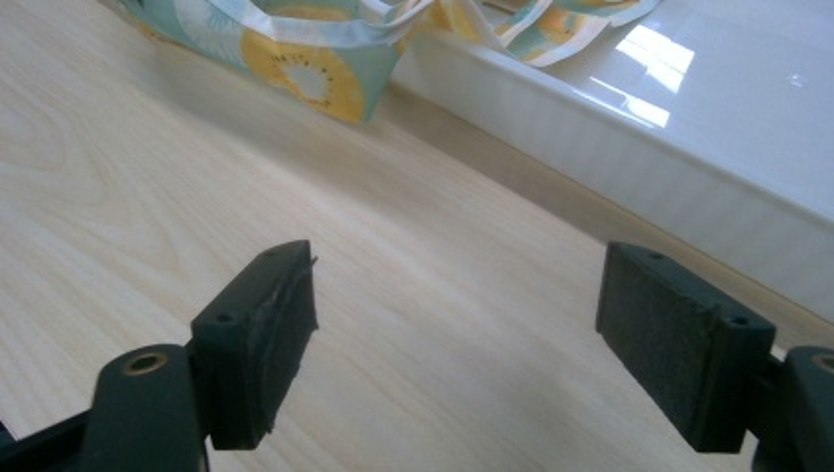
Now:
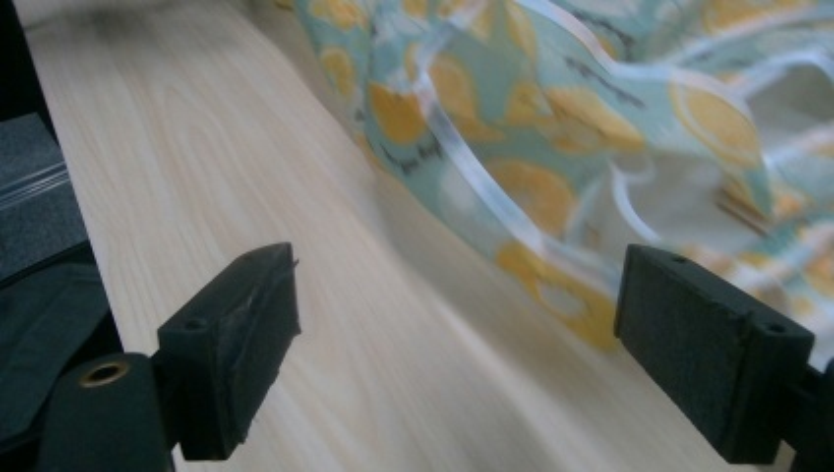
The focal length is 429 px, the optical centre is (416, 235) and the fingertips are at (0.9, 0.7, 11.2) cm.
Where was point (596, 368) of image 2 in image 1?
[380, 155]
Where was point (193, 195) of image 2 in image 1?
out of view
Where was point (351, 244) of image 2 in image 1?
[135, 114]
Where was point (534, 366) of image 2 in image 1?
[324, 168]
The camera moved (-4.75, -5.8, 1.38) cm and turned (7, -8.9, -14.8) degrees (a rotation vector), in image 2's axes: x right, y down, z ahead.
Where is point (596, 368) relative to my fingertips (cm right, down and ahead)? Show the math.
Match in image 1: (380, 155)
Lens distortion: small
Without the rotation = (380, 155) rotated by (-7, 8.9, 14.8) degrees = (461, 210)
Disparity in y = 210 − 368 = -158 px
Pixels from centre = 210 − 235 = -25 px
Depth = (focal length × move down − pixels from centre × move ahead) / disparity = (429 × (-5.8) − (-25) × 1.38) / (-158) = (-2488.2 − (-34.5)) / (-158) = -2453.7 / (-158) = 15.5 cm
Right of the camera = (x − centre x) × depth / focal length = (596 − 416) × 15.5 / 429 = 6.5 cm
Down from the camera = (y − centre y) × depth / focal length = (368 − 235) × 15.5 / 429 = 4.8 cm
Offset = (right, down, depth) − fingertips = (6.5, 4.8, 15.5) − (0.9, 0.7, 11.2) = (5.6, 4.1, 4.3) cm
Between the fingers? no
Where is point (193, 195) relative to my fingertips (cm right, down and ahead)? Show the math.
Match in image 1: out of view, so can't triangulate
Depth by eye ≈ 21.1 cm
Right of the camera = (x − centre x) × depth / focal length = (193 − 416) × 21.1 / 429 = -11.0 cm
Down from the camera = (y − centre y) × depth / focal length = (195 − 235) × 21.1 / 429 = -2.0 cm
Offset = (right, down, depth) − fingertips = (-11.0, -2.0, 21.1) − (0.9, 0.7, 11.2) = (-11.9, -2.7, 9.9) cm
Between the fingers? no
